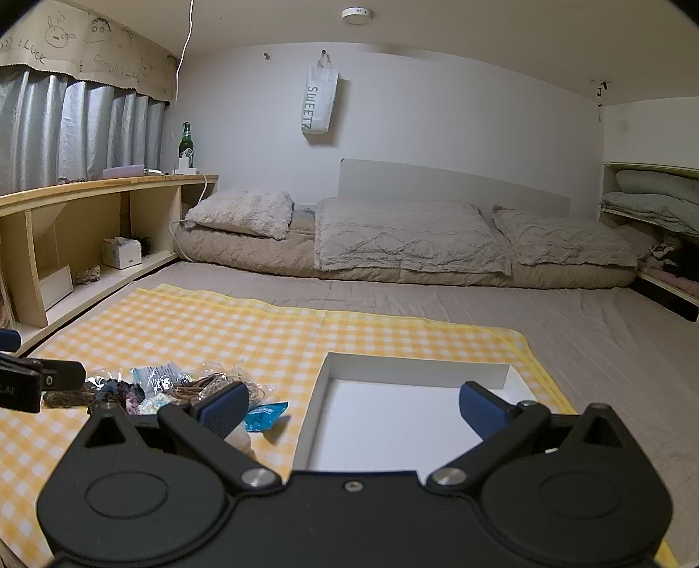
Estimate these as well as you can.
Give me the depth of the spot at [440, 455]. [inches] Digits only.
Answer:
14
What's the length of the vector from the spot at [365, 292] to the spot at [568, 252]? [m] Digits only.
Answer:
0.85
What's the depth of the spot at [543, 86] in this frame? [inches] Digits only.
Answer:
44
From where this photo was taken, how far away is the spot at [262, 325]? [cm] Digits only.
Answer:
69
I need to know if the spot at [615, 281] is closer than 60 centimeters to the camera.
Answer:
no
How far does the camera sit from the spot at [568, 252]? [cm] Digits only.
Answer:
109
